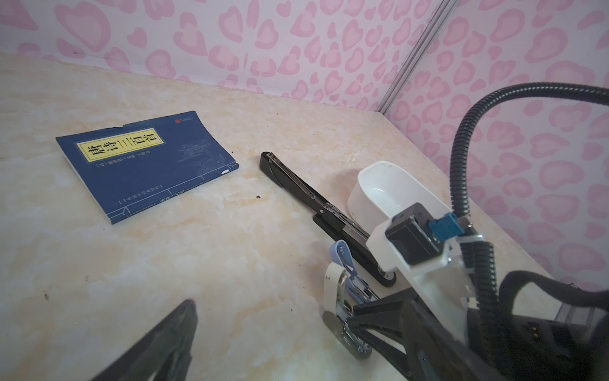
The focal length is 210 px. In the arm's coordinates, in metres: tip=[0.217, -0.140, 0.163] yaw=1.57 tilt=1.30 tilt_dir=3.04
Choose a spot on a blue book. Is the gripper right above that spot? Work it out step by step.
Blue book: at (138, 163)
Where the gripper would land: (234, 376)
Offset right in the picture ≈ -0.173 m
Offset up in the picture ≈ 0.204 m
Picture right, in the arm's axes = (cos(yaw), sin(yaw)) = (cos(1.57), sin(1.57)) = (0.001, 1.000)
Picture up, in the arm's axes = (-sin(yaw), cos(yaw)) = (-1.000, 0.001)
Move = offset right × picture right + offset up × picture up = -0.173 × (0.001, 1.000) + 0.204 × (-1.000, 0.001) = (-0.204, -0.173) m
New position = tip + move = (0.217, -0.140) + (-0.204, -0.173) = (0.013, -0.313) m
Length of the move = √((-0.204)² + (-0.173)²) = 0.267 m
Lined up (within 0.02 m)? 0.267 ≥ 0.02, so no
